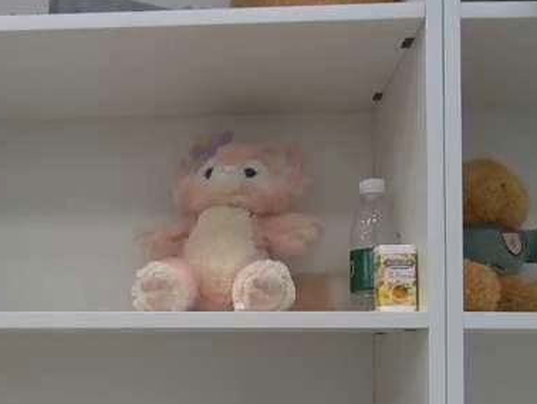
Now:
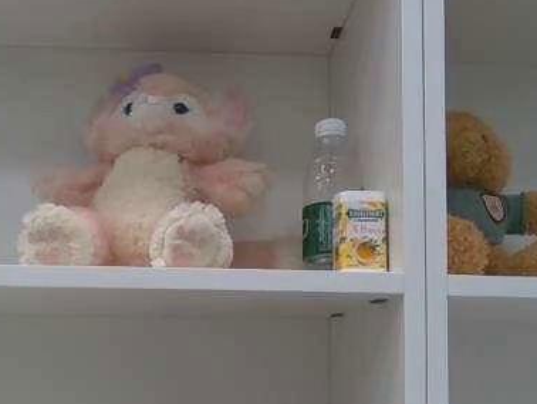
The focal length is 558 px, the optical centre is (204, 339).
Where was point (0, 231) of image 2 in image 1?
[105, 268]
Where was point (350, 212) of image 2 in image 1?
[387, 262]
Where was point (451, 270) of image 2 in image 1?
[467, 307]
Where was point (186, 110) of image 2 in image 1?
[254, 173]
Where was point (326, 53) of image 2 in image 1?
[370, 108]
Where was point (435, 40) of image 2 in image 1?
[454, 127]
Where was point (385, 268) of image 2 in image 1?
[415, 305]
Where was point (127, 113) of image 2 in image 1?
[207, 177]
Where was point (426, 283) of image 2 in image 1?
[446, 319]
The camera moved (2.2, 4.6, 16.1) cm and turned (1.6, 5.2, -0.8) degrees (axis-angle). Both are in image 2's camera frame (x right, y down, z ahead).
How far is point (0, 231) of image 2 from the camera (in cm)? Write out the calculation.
Match in image 1: (105, 268)
Lens distortion: small
Without the rotation = (105, 268) rotated by (-1.6, -5.2, 0.8) degrees = (53, 281)
Shift in x = 53 - 0 = 53 px
Pixels from centre = 53 - 204 = -151 px
Depth = (focal length * move right - pixels from centre * move ahead) / shift = (558 * 2.2 - (-151) * 16.1) / 53 = (1227.6 - (-2431.1)) / 53 = 3658.7 / 53 = 69.0 cm
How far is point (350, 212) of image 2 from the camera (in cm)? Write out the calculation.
Match in image 1: (387, 262)
Lens distortion: small
Without the rotation = (387, 262) rotated by (-1.6, -5.2, 0.8) degrees = (333, 282)
Shift in y = 282 - 212 = 70 px
Pixels from centre = 282 - 339 = -57 px
Depth = (focal length * move down - pixels from centre * move ahead) / shift = (558 * 4.6 - (-57) * 16.1) / 70 = (2566.8 - (-917.7)) / 70 = 3484.5 / 70 = 49.8 cm
